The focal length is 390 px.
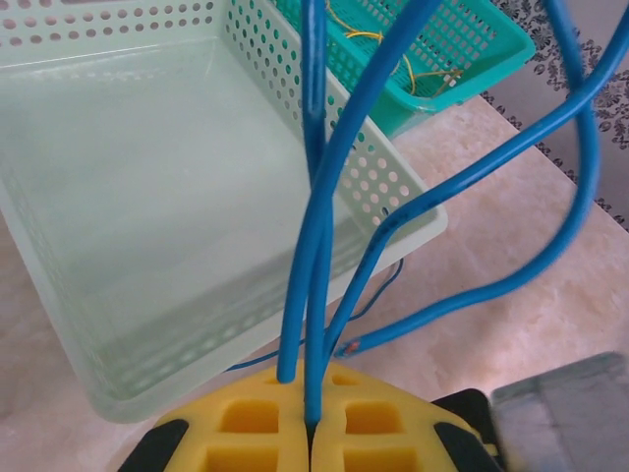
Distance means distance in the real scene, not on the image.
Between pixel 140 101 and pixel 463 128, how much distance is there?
38.2cm

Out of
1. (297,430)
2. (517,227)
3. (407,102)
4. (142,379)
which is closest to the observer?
(297,430)

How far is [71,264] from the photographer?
26.6cm

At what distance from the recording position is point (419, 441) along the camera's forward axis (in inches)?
2.35

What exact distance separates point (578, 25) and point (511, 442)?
23.16 inches

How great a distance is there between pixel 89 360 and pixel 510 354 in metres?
0.335

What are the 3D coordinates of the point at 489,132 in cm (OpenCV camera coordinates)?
(24.1, -14.2, 51.0)

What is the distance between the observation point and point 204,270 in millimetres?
296

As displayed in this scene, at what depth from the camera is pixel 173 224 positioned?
1.002 feet

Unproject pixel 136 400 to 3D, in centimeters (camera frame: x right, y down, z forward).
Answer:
(-7.7, 7.2, 17.2)

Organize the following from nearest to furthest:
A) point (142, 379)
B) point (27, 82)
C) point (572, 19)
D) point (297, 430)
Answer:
point (297, 430), point (142, 379), point (27, 82), point (572, 19)

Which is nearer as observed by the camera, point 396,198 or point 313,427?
point 313,427

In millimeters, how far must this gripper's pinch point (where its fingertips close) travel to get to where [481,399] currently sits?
69

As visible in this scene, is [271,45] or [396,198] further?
[271,45]

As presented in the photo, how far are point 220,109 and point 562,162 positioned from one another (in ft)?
1.694

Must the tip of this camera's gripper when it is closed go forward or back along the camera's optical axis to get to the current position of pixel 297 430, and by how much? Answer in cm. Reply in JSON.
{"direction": "back", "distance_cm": 3.1}

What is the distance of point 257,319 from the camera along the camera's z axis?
290 mm

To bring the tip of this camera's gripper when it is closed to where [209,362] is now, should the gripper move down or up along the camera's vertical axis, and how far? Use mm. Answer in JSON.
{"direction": "down", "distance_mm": 26}

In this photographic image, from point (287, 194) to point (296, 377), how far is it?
0.922ft

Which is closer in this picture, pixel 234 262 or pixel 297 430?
pixel 297 430

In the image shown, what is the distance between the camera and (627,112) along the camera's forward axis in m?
0.502

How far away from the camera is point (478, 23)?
45.8cm

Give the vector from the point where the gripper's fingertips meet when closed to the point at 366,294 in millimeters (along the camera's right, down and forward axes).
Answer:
(49, 13, 237)

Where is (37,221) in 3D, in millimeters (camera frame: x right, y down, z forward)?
(-192, -12, 272)

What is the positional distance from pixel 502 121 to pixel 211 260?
17.80 inches

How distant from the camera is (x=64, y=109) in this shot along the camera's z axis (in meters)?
0.325

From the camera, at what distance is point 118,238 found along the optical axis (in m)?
0.286
